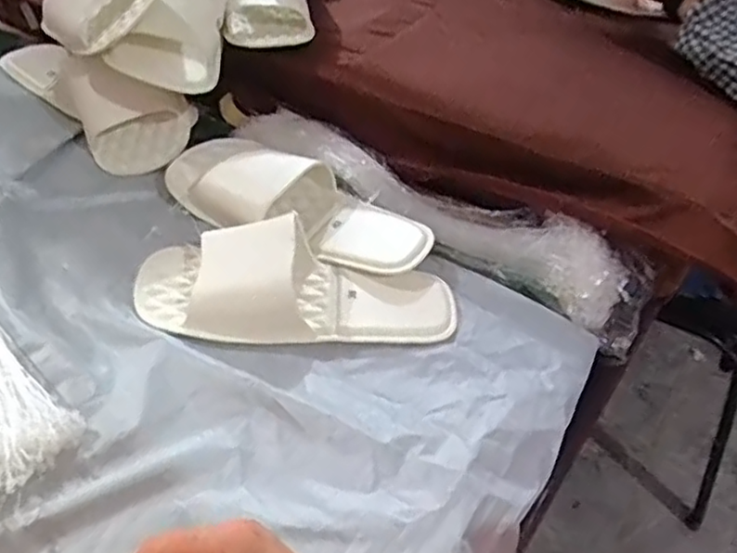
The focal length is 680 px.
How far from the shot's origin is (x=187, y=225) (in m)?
0.647

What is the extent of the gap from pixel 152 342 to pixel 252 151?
0.242 metres

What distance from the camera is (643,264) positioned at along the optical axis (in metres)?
0.629

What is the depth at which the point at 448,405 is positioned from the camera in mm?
524

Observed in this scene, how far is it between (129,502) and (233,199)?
0.300 m

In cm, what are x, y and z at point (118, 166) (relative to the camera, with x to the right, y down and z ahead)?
(-26.4, -11.6, 72.0)

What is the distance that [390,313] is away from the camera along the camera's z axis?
591mm

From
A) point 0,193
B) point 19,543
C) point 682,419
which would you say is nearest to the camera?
point 19,543

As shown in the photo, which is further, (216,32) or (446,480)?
(216,32)

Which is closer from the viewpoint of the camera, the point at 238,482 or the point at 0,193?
the point at 238,482

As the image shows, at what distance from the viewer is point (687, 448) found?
137.1cm

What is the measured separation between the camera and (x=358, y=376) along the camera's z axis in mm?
545

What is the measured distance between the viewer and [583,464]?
1.295m

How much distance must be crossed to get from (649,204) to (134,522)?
48.7 centimetres

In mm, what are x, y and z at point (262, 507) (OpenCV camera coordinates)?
(-71, 155, 456)

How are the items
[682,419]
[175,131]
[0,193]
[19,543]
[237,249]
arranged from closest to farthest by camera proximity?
1. [19,543]
2. [237,249]
3. [0,193]
4. [175,131]
5. [682,419]

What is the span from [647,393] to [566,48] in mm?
954

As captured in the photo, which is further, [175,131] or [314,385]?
[175,131]

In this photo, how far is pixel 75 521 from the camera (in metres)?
0.436

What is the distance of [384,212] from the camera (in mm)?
677

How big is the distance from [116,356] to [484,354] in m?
0.298

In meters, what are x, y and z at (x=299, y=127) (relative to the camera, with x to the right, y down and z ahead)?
(-0.076, -0.164, 0.753)

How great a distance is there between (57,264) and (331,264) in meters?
0.242
